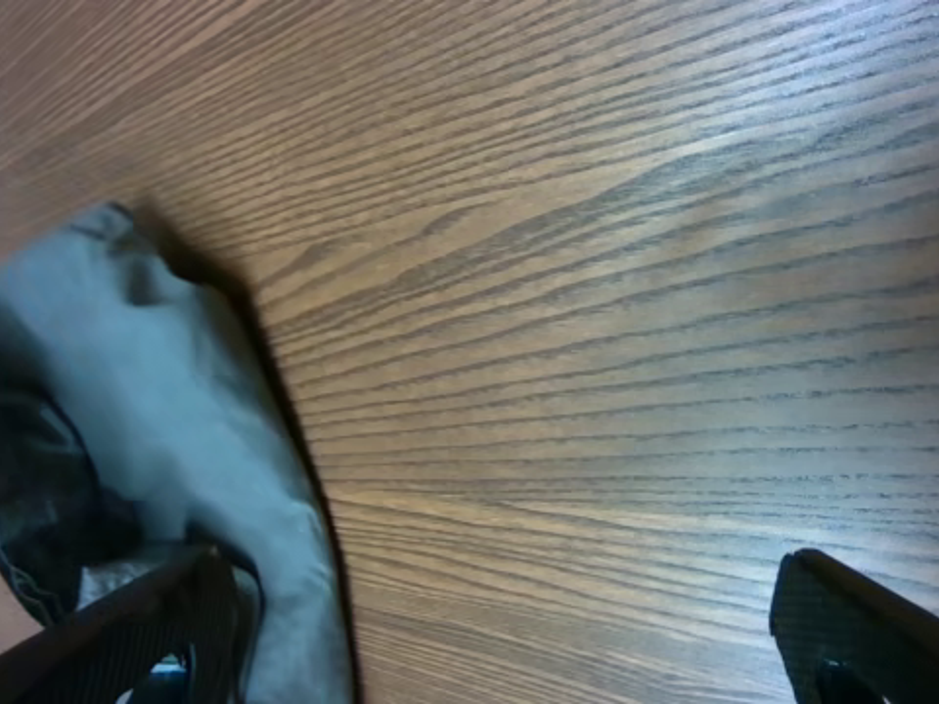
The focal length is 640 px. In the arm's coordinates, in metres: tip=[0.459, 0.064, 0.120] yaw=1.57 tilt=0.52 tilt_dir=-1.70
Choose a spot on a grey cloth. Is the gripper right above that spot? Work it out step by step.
Grey cloth: at (102, 335)
Where the gripper would land: (705, 335)
Offset right in the picture ≈ -0.281 m
Offset up in the picture ≈ -0.039 m
Picture right, in the arm's axes = (cos(yaw), sin(yaw)) = (cos(1.57), sin(1.57)) = (0.001, 1.000)
Picture up, in the arm's axes = (-sin(yaw), cos(yaw)) = (-1.000, 0.001)
Move = offset right × picture right + offset up × picture up = -0.281 × (0.001, 1.000) + (-0.039) × (-1.000, 0.001) = (0.039, -0.281) m
Goal = tip + move = (0.459, 0.064) + (0.039, -0.281) = (0.498, -0.217) m
Distance to move = √(0.039² + (-0.281)²) = 0.284 m
Lined up (within 0.02 m)? 0.284 ≥ 0.02, so no
